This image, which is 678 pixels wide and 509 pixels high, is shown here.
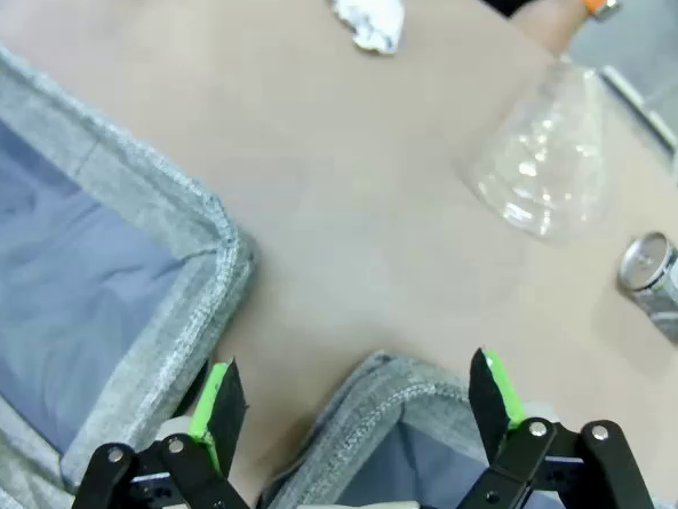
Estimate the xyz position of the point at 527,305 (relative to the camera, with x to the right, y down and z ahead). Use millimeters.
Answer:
(130, 35, 269)

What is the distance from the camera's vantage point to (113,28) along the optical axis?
25.6cm

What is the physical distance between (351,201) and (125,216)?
141mm

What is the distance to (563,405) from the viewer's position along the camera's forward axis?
0.864 feet

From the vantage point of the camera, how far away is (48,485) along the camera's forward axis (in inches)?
7.30

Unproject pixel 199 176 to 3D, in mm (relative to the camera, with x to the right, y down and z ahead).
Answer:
(-87, -49, 250)

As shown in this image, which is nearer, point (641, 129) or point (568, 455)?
point (568, 455)

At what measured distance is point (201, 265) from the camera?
9.12 inches

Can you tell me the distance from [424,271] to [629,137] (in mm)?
242

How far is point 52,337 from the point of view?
221 mm

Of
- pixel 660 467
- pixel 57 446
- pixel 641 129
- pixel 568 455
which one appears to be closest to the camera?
pixel 568 455

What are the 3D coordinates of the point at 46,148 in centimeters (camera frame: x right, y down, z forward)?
(-19.8, -7.3, 22.9)

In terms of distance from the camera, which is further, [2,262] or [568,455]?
[2,262]

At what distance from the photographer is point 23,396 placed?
21.2 cm

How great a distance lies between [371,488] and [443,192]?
0.640ft

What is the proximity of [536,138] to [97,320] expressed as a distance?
33.0cm

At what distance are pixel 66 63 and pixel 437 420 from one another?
0.361 m

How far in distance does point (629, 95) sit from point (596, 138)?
1531mm

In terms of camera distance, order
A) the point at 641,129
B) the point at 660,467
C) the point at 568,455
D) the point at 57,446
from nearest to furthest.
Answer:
the point at 568,455 < the point at 57,446 < the point at 660,467 < the point at 641,129

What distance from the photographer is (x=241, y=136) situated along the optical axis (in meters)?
0.257

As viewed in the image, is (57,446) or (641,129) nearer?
(57,446)

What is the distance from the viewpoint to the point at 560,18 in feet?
1.143

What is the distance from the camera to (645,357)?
0.279m
